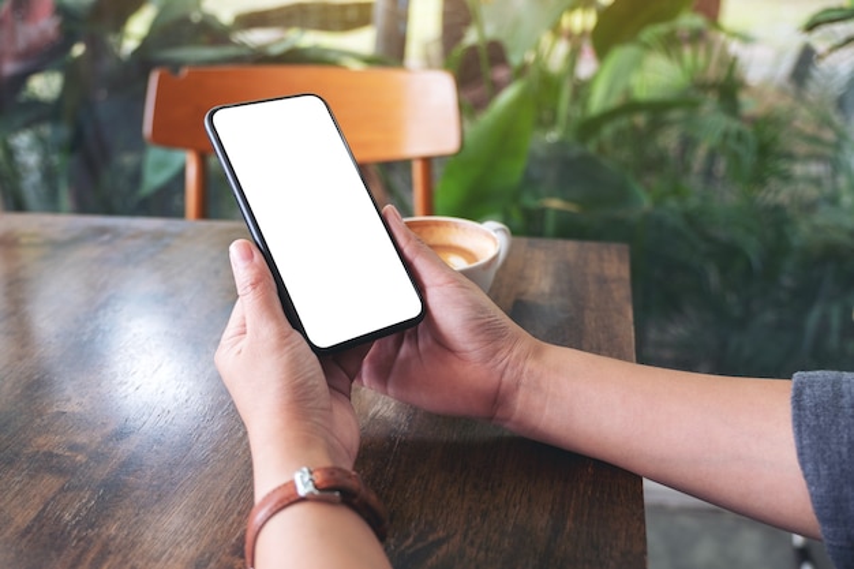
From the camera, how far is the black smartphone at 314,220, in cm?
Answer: 71.9
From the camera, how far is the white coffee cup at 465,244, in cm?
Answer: 81.8
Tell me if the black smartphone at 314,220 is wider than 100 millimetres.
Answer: No
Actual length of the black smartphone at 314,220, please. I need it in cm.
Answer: 16.8
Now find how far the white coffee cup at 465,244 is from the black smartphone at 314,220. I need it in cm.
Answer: 14.0
